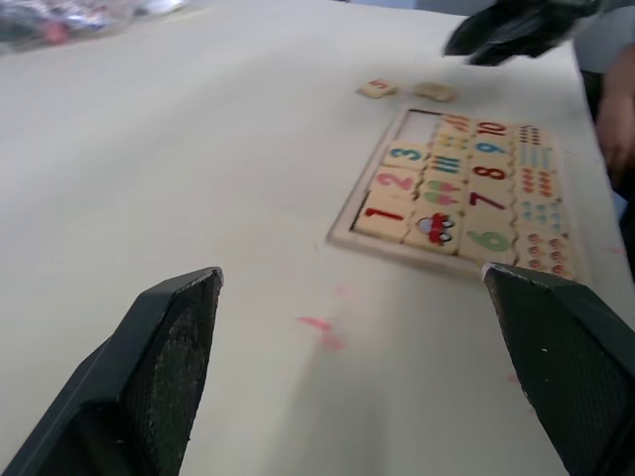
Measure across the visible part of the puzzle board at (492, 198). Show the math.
True span ~ 13.3 cm
Edges: (360, 178), (570, 210)
Span in pixels = sqrt((570 - 360)**2 + (210 - 178)**2) = 212 px
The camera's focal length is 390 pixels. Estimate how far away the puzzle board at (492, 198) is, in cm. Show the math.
Depth = focal length * true span / span in pixels = 390 * 13.3 / 212 = 24.5 cm
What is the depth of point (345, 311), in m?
0.18
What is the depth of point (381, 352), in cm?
16.3
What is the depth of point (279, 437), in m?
0.14
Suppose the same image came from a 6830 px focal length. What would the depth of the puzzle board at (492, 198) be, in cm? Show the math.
Depth = focal length * true span / span in pixels = 6830 * 13.3 / 212 = 428.5 cm
